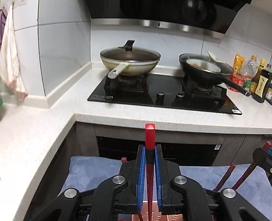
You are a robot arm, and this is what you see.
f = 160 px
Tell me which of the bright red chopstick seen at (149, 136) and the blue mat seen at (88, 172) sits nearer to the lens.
bright red chopstick
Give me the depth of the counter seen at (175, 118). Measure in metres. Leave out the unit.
0.624
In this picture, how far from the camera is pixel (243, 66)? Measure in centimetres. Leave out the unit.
95.6
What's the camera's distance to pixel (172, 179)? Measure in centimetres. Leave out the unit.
7.9
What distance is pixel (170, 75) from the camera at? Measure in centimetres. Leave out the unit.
107.3
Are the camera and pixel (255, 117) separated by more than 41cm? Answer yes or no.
yes
